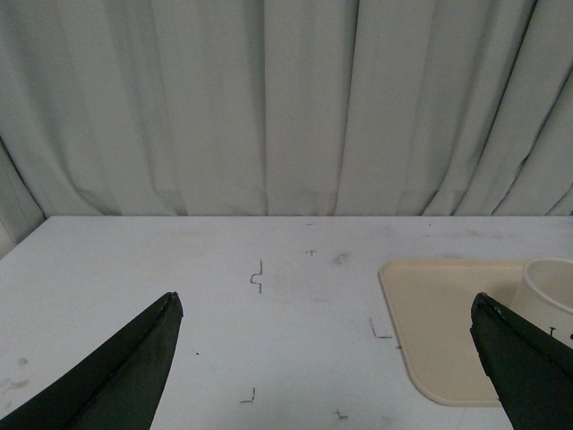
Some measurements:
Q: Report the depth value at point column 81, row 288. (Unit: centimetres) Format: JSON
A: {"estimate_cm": 48.0}
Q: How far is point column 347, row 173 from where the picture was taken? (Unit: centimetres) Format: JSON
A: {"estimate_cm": 56.8}
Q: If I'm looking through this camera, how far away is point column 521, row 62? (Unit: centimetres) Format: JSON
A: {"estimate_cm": 45.7}
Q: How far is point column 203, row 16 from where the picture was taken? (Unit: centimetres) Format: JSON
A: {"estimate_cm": 43.5}
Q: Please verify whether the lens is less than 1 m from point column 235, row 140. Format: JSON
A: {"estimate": true}
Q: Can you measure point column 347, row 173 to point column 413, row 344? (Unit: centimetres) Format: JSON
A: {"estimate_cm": 27.6}
